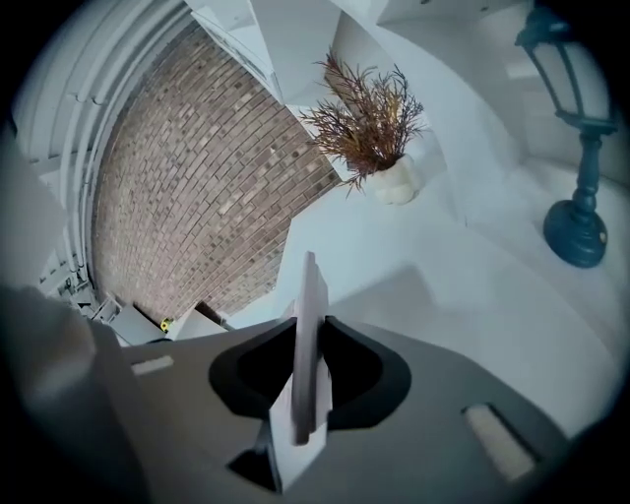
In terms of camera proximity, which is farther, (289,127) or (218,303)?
(218,303)

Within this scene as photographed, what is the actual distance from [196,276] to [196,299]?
0.36 metres

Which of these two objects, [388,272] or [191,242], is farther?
[191,242]

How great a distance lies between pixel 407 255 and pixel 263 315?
154.8 centimetres

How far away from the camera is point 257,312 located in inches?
54.59

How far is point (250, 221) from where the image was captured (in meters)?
0.98

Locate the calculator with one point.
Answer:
(312,336)

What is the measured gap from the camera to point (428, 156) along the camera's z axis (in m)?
0.32

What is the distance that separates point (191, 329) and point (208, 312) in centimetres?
35.0

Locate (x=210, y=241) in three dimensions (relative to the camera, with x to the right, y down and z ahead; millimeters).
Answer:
(-809, -37, 1016)

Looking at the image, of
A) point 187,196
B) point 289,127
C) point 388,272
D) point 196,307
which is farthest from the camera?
point 196,307

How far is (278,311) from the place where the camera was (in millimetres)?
294

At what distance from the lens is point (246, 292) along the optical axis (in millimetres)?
1272

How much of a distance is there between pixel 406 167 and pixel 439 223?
131 mm

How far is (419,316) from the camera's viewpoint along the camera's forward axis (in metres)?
0.12

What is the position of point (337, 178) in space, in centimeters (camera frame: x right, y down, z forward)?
(14.6, -43.2, 89.1)

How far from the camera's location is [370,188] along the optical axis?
0.44 meters

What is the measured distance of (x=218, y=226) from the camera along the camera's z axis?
0.97 meters
